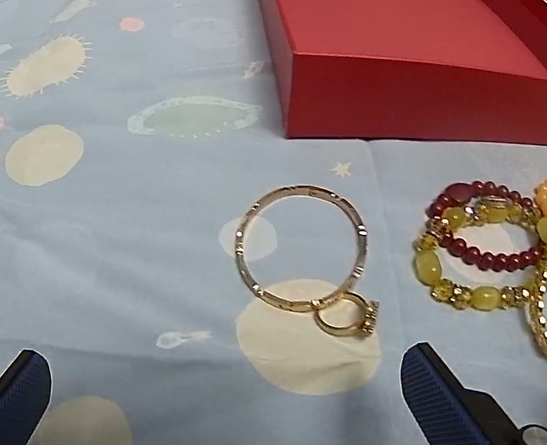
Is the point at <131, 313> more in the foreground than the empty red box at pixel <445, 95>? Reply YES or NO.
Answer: YES
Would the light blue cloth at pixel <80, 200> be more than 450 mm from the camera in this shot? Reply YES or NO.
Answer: NO
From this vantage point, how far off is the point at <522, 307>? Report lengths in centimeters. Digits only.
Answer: 16.8
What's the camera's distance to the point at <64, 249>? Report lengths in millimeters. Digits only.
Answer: 171
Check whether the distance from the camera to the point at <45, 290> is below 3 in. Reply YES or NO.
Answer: NO
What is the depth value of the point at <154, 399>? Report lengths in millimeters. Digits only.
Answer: 137
